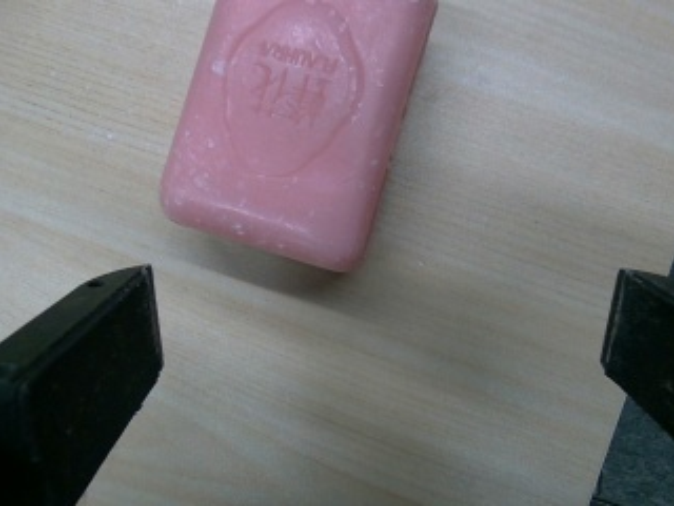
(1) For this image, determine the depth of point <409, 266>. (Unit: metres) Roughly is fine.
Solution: 0.13 metres.
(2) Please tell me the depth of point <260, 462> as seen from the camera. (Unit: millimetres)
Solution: 136 millimetres.
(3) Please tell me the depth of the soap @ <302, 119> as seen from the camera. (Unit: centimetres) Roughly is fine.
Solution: 11 centimetres.
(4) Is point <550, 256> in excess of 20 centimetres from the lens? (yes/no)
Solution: No.
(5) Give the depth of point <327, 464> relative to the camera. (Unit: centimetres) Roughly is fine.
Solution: 13 centimetres.
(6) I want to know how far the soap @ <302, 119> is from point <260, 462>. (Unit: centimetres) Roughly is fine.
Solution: 10 centimetres.
